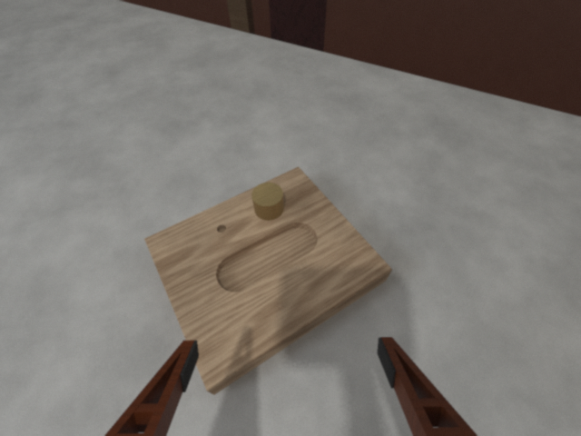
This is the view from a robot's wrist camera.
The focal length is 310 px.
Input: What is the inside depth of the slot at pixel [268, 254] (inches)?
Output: 0.3
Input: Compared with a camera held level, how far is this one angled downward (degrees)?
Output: 54
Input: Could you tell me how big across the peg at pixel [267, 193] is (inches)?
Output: 1.0
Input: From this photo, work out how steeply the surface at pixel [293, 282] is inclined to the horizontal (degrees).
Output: 0
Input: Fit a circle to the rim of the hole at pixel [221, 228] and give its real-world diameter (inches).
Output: 0.3
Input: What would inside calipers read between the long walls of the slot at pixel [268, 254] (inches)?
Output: 1.3
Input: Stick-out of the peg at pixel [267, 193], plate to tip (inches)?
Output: 0.8
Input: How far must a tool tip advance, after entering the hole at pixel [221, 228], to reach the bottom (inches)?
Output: 0.2
